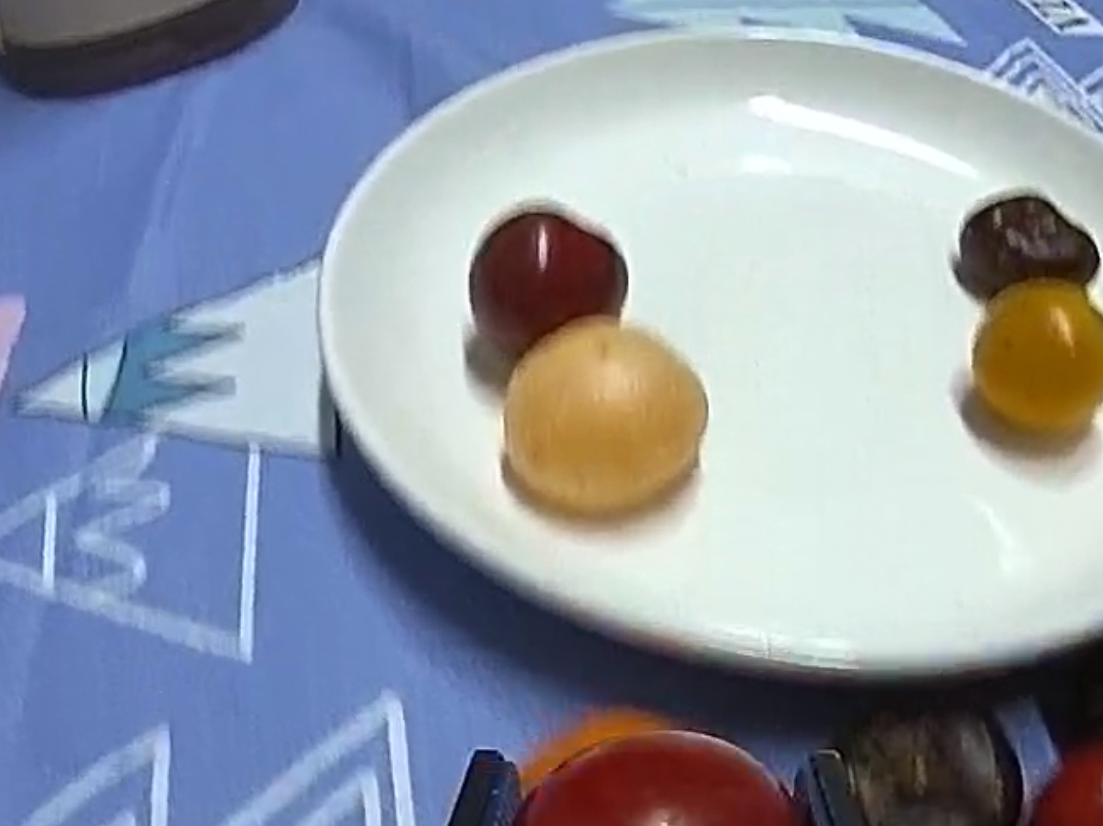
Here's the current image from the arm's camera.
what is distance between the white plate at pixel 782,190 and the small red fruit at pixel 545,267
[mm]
Around 119 millimeters, point to point.

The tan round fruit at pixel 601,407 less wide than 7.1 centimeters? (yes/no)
Yes.

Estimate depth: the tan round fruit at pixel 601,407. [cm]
Roughly 22.6 centimeters.

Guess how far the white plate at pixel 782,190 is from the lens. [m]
0.332 meters or so.

